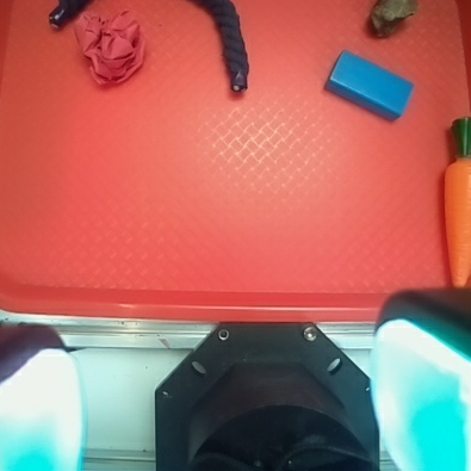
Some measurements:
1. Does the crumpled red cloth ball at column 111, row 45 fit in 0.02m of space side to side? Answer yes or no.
No
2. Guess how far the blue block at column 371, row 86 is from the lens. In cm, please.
Estimated at 29.9cm.
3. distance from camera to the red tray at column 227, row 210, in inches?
Approximately 11.8in.
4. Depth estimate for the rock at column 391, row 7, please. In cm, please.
The depth is 29.3cm.
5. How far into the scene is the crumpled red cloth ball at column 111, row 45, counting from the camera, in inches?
It's 11.5in away.
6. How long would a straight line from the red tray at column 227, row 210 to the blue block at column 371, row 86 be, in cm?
Just about 14.6cm.
